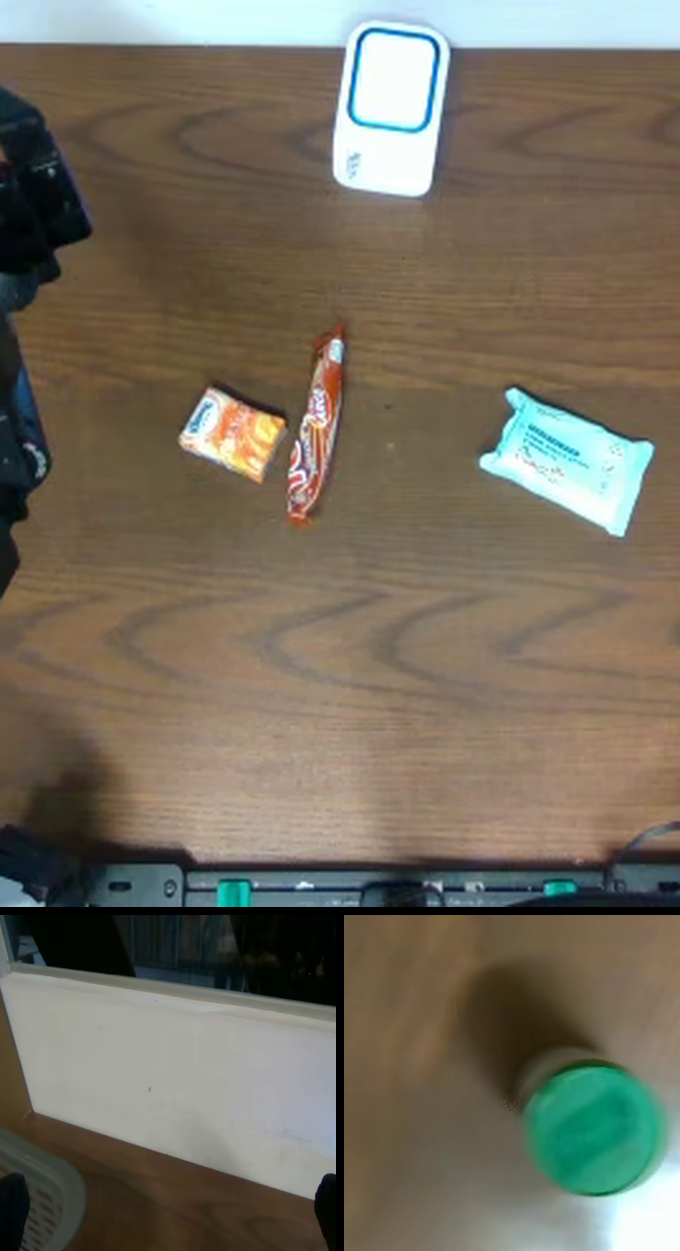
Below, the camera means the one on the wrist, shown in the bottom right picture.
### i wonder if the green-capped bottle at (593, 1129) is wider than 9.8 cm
no

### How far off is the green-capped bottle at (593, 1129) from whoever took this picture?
237 mm

